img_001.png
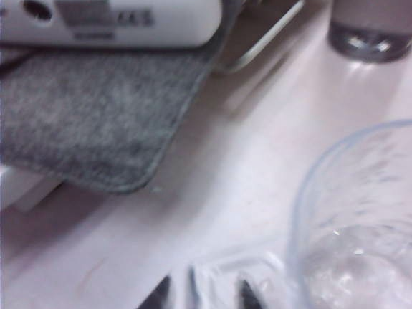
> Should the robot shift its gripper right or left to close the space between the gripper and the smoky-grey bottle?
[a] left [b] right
b
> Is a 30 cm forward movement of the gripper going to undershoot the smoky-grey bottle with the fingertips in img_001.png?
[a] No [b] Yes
a
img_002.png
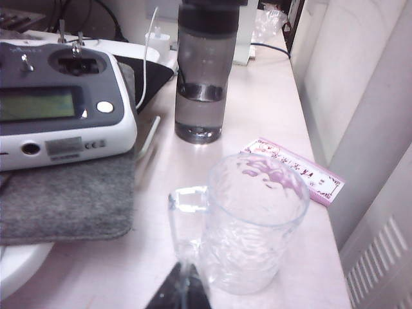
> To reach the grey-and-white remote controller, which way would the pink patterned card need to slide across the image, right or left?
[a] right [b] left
b
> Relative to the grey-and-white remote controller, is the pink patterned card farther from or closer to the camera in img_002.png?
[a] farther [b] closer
a
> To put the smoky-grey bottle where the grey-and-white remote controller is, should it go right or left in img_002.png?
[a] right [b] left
b
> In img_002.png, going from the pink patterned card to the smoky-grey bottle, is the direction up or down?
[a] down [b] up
b
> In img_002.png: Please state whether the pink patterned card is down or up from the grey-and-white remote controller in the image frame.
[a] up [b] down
b
